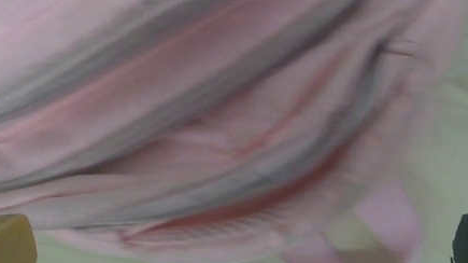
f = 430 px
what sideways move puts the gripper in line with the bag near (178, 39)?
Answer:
2.8 centimetres to the left
